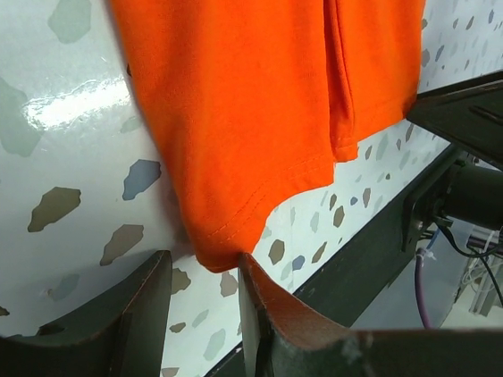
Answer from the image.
[request] How close are the fingertips to the orange t-shirt located at [262, 82], distance-wise?
[reply] 7.8 centimeters
